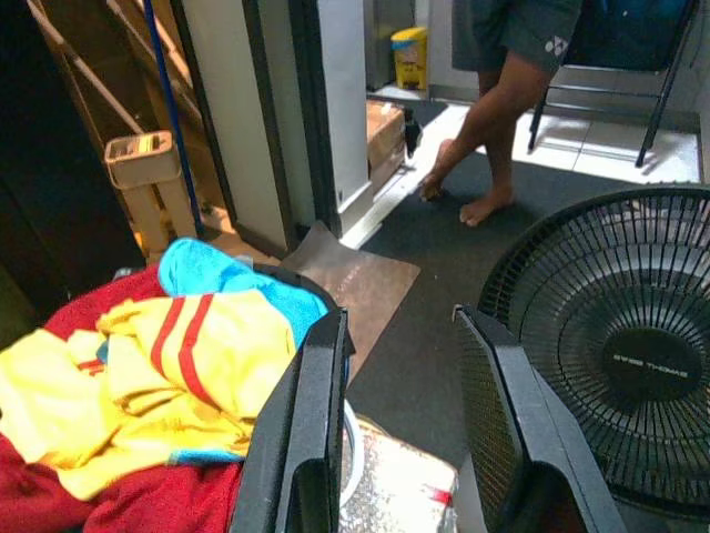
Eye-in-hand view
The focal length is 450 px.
Query: Check if the surface at [670, 490] is closer to camera than the surface at [139, 177]. (Y/N)
Result: Y.
Query: What's the z-distance of the surface at [227, 240] from the camera?
Result: 136.1 cm.
Query: Say the depth of the surface at [402, 167].
Result: 158.7 cm.
